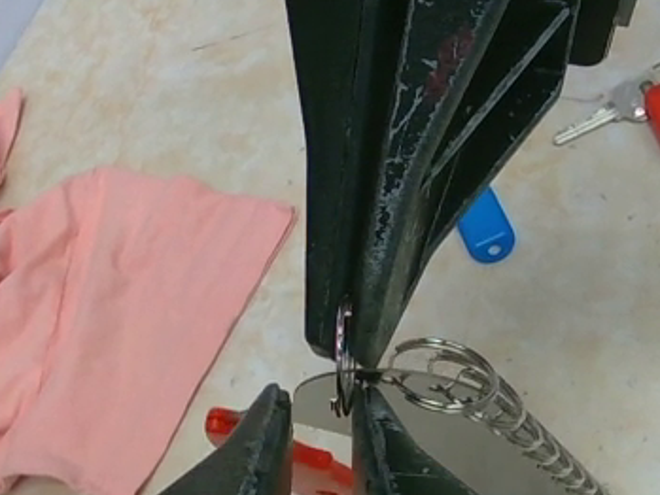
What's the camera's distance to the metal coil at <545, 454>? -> about 19.7 cm
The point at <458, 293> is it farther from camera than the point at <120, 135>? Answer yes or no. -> no
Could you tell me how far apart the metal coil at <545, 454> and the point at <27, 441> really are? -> about 27.9 cm
